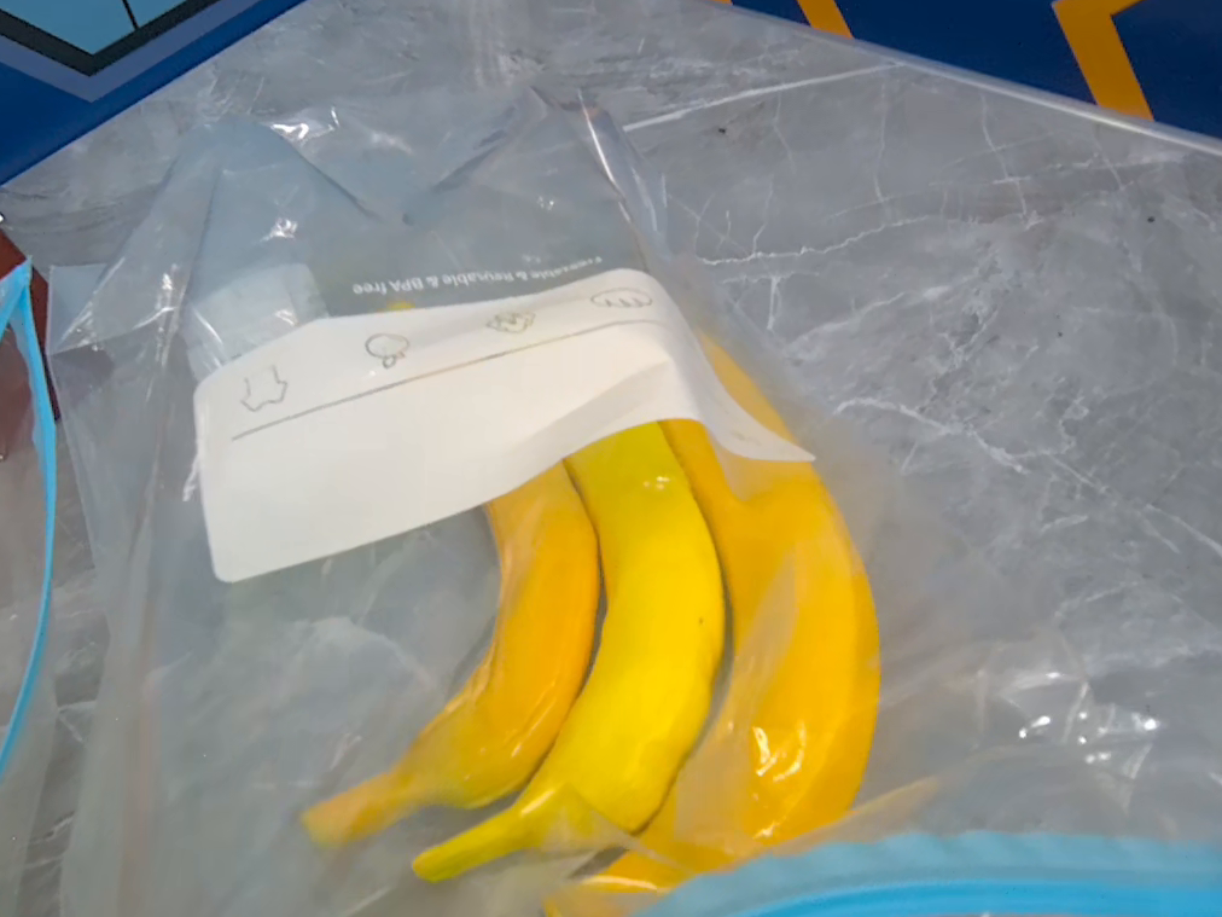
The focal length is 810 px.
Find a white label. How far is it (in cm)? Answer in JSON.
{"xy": [384, 421], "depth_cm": 19.7}
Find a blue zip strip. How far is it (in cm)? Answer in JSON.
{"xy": [1197, 878], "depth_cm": 19.6}
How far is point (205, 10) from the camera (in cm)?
49.8
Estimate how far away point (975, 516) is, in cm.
25.8
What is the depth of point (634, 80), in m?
0.414
